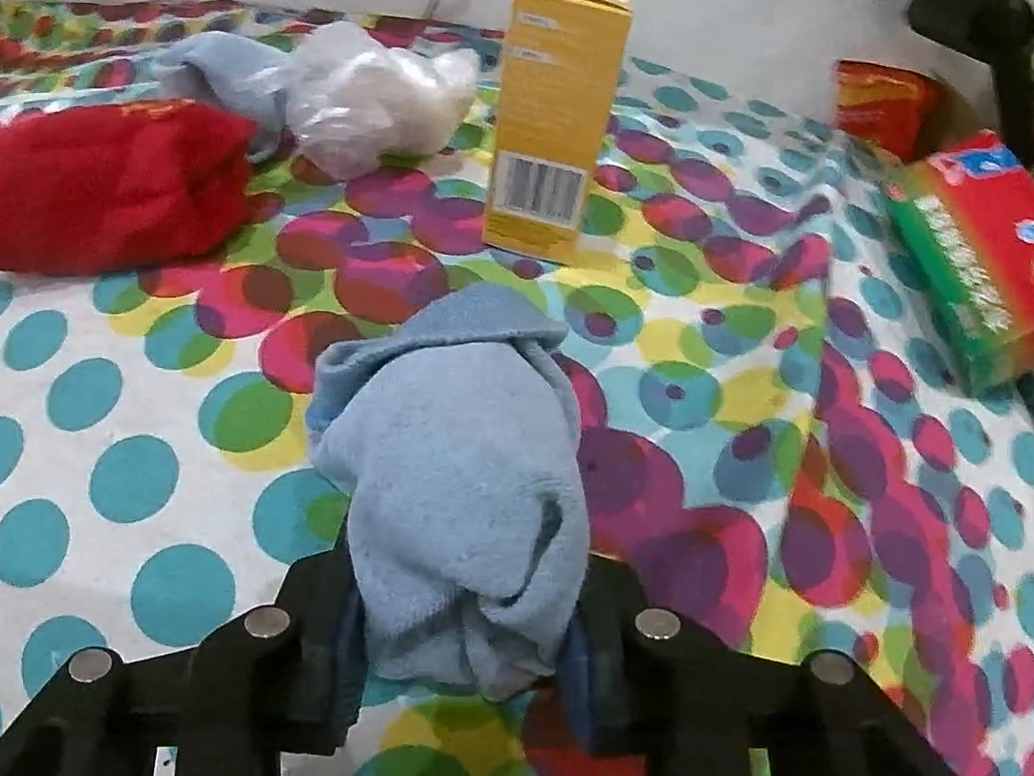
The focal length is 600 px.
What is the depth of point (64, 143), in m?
0.149
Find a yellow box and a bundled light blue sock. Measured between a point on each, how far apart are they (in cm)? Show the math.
Yellow box: at (562, 52), depth ~ 13.3 cm
Bundled light blue sock: at (444, 424), depth ~ 9.5 cm
Gap across the image ~ 9.1 cm
Depth gap = 13.3 - 9.5 = 3.8 cm
Total distance = sqrt(gap across the image**2 + depth gap**2) = sqrt(9.1**2 + 3.8**2) = 9.9 cm
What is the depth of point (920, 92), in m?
0.243
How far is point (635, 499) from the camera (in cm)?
13.7
